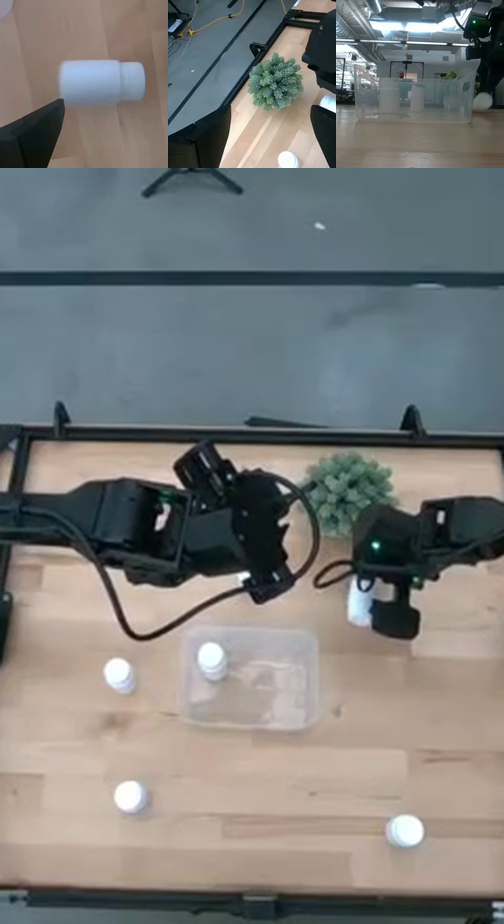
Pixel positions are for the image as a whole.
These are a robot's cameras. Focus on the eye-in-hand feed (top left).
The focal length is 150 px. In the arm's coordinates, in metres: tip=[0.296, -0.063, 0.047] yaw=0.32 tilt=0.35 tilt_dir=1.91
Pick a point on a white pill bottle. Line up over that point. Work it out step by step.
White pill bottle: pixel (100, 81)
Spot straight below the gripper: (109, 98)
Error right in the image: about -0.010 m
Error up in the image: about 0.019 m
Image right, in the arm's axes = (cos(yaw), sin(yaw)) = (cos(0.32), sin(0.32)) = (0.949, 0.315)
Image up, in the arm's axes = (-sin(yaw), cos(yaw)) = (-0.315, 0.949)
Move = error right * image right + error up * image up = -0.010 * (0.949, 0.315) + 0.019 * (-0.315, 0.949) = (-0.015, 0.015) m
Goal = tip + move = (0.296, -0.063) + (-0.015, 0.015) = (0.281, -0.048) m
Distance to move = sqrt((-0.015)^2 + 0.015^2) = 0.021 m
Lined up to begin with (within 0.02 m)? 0.021 >= 0.02, so no
